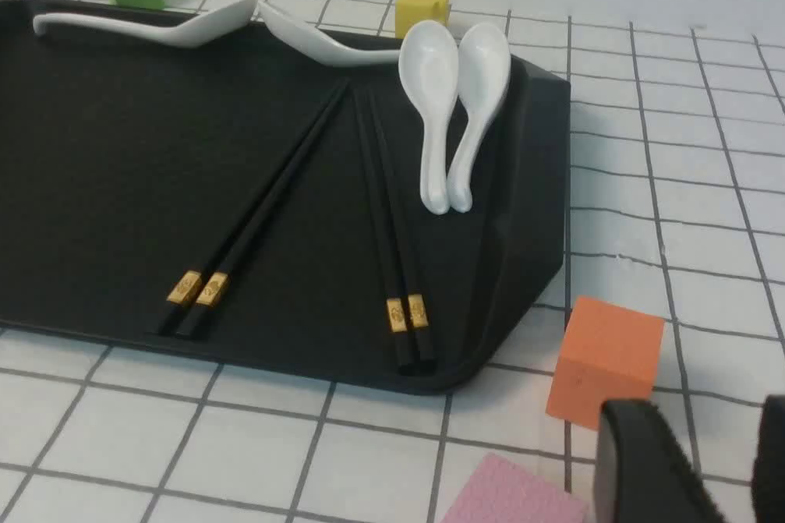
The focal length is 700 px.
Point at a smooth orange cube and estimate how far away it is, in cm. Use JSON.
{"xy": [605, 358], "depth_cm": 26.4}
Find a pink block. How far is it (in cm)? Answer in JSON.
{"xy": [510, 507], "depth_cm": 22.2}
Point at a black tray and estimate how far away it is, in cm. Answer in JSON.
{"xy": [65, 185], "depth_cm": 37.2}
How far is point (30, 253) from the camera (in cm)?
33.4
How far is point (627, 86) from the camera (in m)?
0.492
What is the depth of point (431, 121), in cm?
39.6
